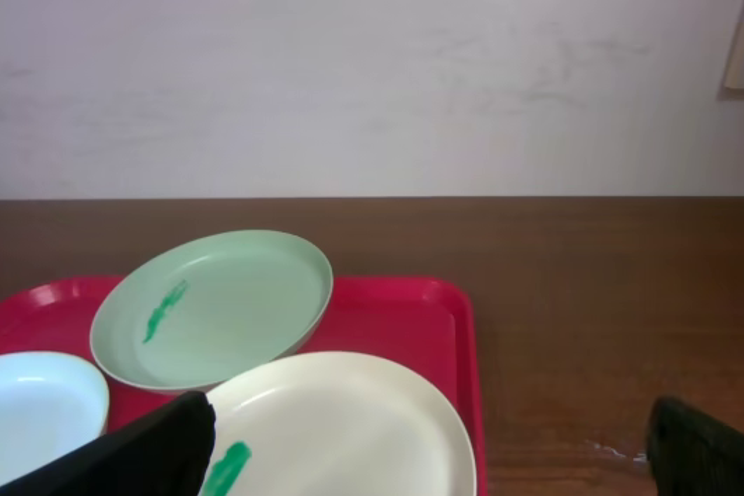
In 3D, how far are the fingertips from the red tray seen at (398, 317)? Give it in cm. Roughly is fine.
30
What side-to-side motion aligns the claw with the plate seen at (342, 432)? Give it in cm. Roughly is fine. Positive means right.
-5
Moving forward 33 centimeters along where it's aimed, does the hand stay short of the plate seen at (342, 432)?
No
Should the gripper go up or down in the onboard camera view so it's aimed squarely at the plate seen at (342, 432)?
down
